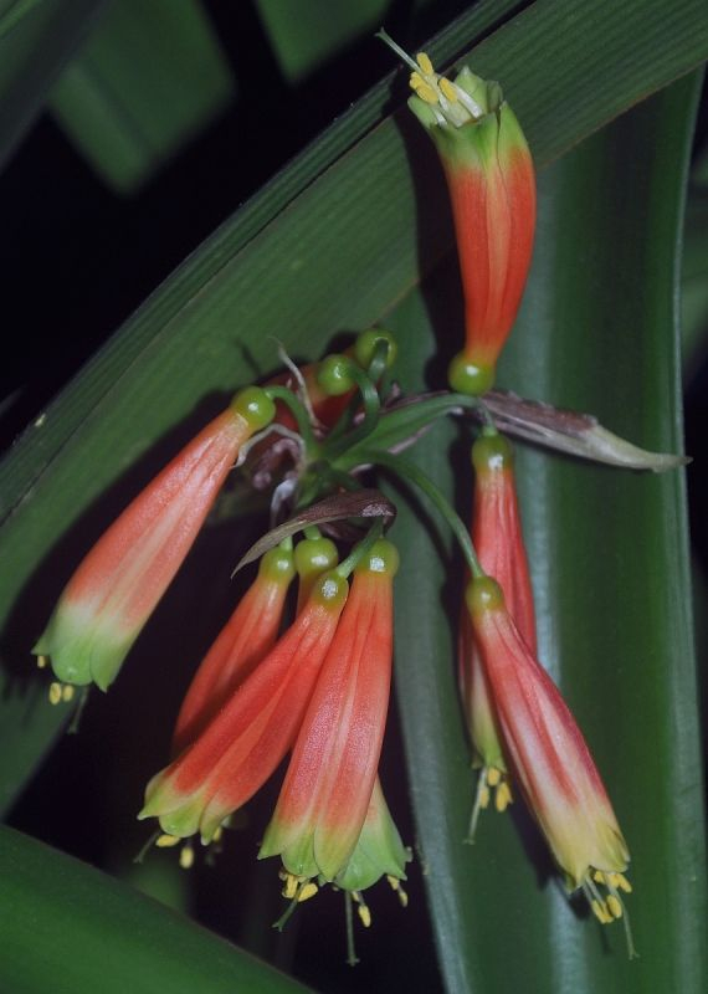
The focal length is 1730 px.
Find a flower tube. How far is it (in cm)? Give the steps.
Location: (519, 600)
Edges: (471, 839), (501, 436)
Span in pixels = √((501 - 471)² + (839 - 436)²) = 404 px
Real span ≈ 4.0 cm
Distance = focal length · real span / span in pixels = 1730 · 4.0 / 404 = 17.1 cm
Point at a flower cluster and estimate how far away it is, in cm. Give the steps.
Location: (350, 577)
Edges: (288, 912), (468, 73)
Span in pixels = √((468 - 288)² + (912 - 73)²) = 858 px
Real span ≈ 8.0 cm
Distance = focal length · real span / span in pixels = 1730 · 8.0 / 858 = 16.1 cm
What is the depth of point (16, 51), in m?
0.157
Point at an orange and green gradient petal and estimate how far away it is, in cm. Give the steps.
Location: (552, 759)
Edges: (473, 580), (630, 953)
Span in pixels = √((630 - 473)² + (953 - 580)²) = 405 px
Real span ≈ 3.8 cm
Distance = focal length · real span / span in pixels = 1730 · 3.8 / 405 = 16.2 cm
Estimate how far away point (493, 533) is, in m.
0.172
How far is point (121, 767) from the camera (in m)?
0.191
